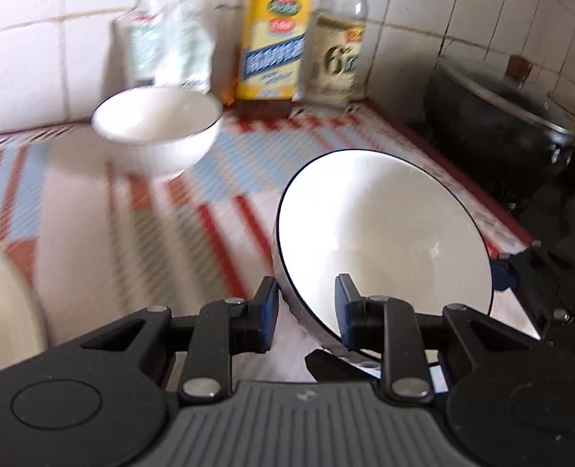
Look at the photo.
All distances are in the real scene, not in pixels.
Operator: Compute the norm of the vector from point (x=555, y=143) to point (x=317, y=198).
Robot: Approximately 0.391 m
Operator: Does point (x=317, y=198) sit beyond the 0.1 m mark from the camera? (yes/no)
Robot: Yes
Operator: Determine whether point (x=302, y=310) is positioned farther from the camera than point (x=200, y=208). (yes/no)
Robot: No
Operator: how far apart point (x=302, y=310) and point (x=200, y=208)
Robot: Approximately 0.187 m
Operator: what's the real distance point (x=239, y=243) to point (x=265, y=394)
Robot: Approximately 0.214 m
Operator: Depth difference? point (x=555, y=143) vs. point (x=265, y=394).
Robot: Approximately 0.297 m
Operator: Point (x=54, y=279) and point (x=239, y=243): which one is nearer to the camera?
Robot: Point (x=54, y=279)
